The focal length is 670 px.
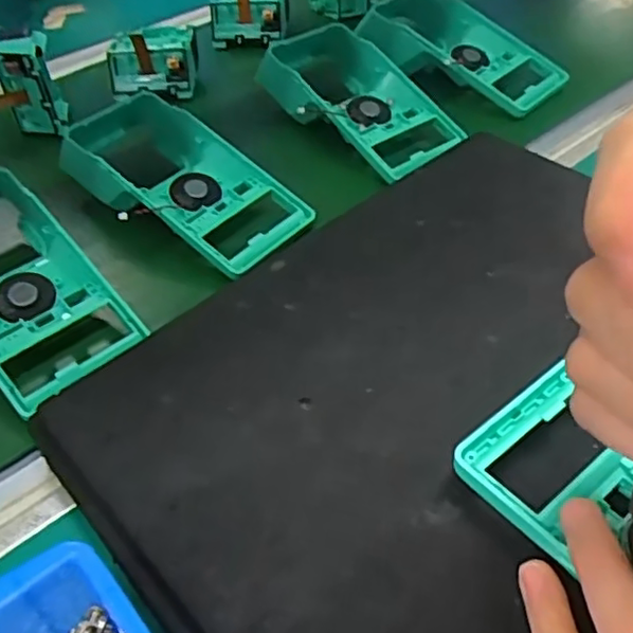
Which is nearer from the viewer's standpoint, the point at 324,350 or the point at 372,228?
the point at 324,350

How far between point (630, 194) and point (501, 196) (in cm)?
27.5

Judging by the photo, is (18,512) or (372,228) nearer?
(18,512)

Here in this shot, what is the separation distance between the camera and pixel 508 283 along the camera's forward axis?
1.174 feet

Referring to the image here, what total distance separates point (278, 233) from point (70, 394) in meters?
0.18

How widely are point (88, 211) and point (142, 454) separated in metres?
0.25

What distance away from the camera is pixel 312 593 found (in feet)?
0.81

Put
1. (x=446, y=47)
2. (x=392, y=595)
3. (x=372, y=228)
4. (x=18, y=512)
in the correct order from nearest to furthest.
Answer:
(x=392, y=595)
(x=18, y=512)
(x=372, y=228)
(x=446, y=47)

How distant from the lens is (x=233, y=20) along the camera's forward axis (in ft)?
2.18

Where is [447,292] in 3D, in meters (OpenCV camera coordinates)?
(0.071, -0.013, 0.360)

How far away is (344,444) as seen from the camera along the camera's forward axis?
0.29m

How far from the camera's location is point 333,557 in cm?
25.5

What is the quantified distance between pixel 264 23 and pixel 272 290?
40.9cm

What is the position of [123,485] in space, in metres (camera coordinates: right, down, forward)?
(-0.082, 0.071, 0.282)

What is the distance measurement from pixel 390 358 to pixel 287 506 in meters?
0.09

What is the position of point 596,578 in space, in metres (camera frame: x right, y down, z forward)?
(0.089, 0.083, 0.211)

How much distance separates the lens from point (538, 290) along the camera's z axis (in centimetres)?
35.3

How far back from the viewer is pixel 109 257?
0.46m

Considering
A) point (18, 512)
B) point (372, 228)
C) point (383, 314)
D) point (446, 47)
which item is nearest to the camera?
point (18, 512)

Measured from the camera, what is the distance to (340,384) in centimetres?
31.6

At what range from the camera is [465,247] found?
385 mm

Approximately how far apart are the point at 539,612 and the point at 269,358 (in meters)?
0.16
